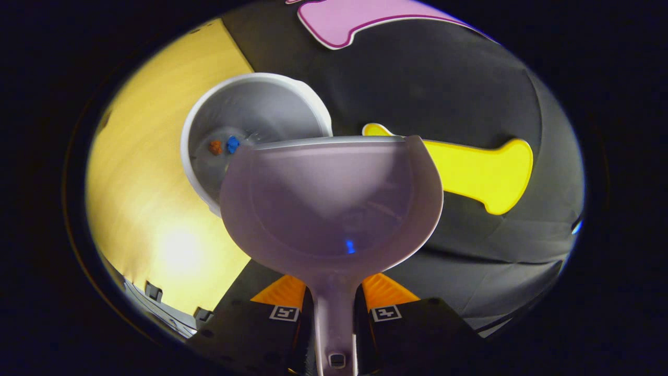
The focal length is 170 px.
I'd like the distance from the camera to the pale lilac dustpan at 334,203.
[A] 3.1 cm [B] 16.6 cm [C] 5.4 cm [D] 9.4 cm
[B] 16.6 cm
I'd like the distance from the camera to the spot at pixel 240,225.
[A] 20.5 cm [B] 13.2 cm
[B] 13.2 cm
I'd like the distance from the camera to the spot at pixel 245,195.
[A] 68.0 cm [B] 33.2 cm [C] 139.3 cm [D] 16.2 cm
[D] 16.2 cm
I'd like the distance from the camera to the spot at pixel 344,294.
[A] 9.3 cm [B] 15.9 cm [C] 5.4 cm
[A] 9.3 cm
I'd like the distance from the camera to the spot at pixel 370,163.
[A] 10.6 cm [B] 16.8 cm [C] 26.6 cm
[B] 16.8 cm
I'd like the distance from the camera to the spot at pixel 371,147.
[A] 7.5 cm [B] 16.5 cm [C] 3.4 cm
[B] 16.5 cm
